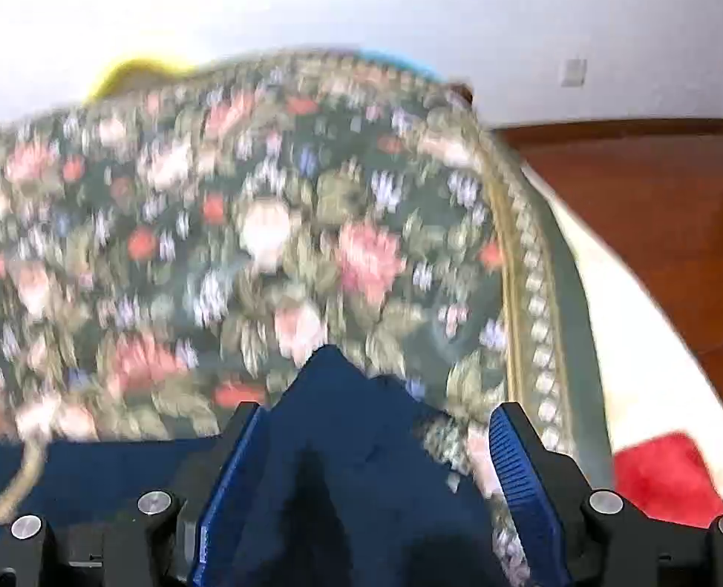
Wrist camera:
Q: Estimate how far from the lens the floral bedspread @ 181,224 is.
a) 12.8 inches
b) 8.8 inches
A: a)
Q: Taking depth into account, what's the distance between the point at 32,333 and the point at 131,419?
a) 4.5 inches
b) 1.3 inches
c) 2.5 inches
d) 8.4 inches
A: d)
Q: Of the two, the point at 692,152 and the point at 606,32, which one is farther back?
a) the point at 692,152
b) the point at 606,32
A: a)
